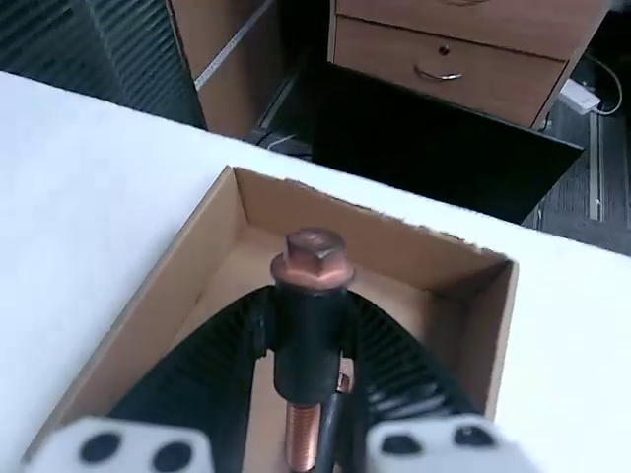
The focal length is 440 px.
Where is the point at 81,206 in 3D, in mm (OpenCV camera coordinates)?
(-157, -20, 288)

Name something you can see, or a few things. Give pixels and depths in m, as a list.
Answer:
- copper bolt (314, 260): 0.115 m
- black sleeve (308, 340): 0.124 m
- cardboard box (218, 232): 0.251 m

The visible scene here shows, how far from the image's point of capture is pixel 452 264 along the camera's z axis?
22.8cm

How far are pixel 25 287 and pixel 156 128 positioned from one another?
0.466 ft

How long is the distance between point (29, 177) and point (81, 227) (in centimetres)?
6.2

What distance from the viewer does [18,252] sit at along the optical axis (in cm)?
26.6

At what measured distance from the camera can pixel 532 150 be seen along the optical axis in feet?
2.686

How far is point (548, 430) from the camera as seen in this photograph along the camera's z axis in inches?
8.52

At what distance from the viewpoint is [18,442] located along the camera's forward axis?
202 mm

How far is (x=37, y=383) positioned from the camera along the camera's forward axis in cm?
22.0

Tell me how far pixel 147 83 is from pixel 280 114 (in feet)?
1.891

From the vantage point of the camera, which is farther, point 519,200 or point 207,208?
point 519,200

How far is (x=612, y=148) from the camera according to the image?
1389 millimetres

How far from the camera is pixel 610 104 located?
149.8 cm

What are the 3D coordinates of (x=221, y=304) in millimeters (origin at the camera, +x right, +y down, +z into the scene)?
(-58, 38, 250)

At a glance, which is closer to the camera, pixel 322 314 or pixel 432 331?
pixel 322 314

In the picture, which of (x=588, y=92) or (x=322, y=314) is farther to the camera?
(x=588, y=92)

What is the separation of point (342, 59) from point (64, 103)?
0.848 metres
